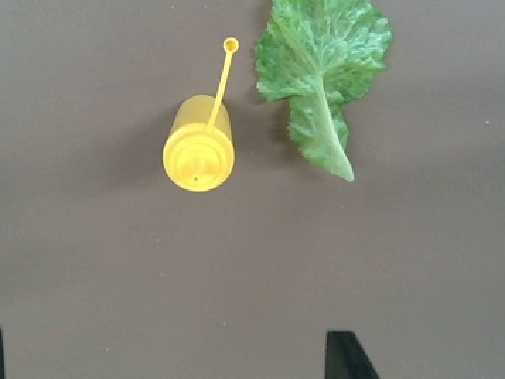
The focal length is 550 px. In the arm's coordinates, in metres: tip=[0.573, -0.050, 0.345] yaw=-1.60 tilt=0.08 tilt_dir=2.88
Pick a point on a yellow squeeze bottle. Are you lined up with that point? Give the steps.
Yellow squeeze bottle: pixel (197, 156)
Where the gripper would land: (191, 179)
Offset right in the image ≈ 0.005 m
Offset up in the image ≈ 0.015 m
Image right, in the arm's axes = (cos(yaw), sin(yaw)) = (cos(-1.60), sin(-1.60)) = (-0.029, -1.000)
Image up, in the arm's axes = (-sin(yaw), cos(yaw)) = (1.000, -0.029)
Move = offset right · image right + offset up · image up = 0.005 · (-0.029, -1.000) + 0.015 · (1.000, -0.029) = (0.015, -0.005) m
New position = tip + move = (0.573, -0.050) + (0.015, -0.005) = (0.588, -0.055) m
Length of the move = √(0.015² + (-0.005)²) = 0.016 m
Lined up (within 0.02 m)? 0.016 < 0.02, so yes
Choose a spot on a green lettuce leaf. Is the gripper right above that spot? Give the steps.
Green lettuce leaf: pixel (323, 43)
Where the gripper would land: (191, 179)
Offset right in the image ≈ 0.110 m
Offset up in the image ≈ 0.084 m
Image right, in the arm's axes = (cos(yaw), sin(yaw)) = (cos(-1.60), sin(-1.60)) = (-0.029, -1.000)
Image up, in the arm's axes = (-sin(yaw), cos(yaw)) = (1.000, -0.029)
Move = offset right · image right + offset up · image up = 0.110 · (-0.029, -1.000) + 0.084 · (1.000, -0.029) = (0.081, -0.112) m
New position = tip + move = (0.573, -0.050) + (0.081, -0.112) = (0.654, -0.162) m
Length of the move = √(0.081² + (-0.112)²) = 0.138 m
Lined up (within 0.02 m)? 0.138 ≥ 0.02, so no
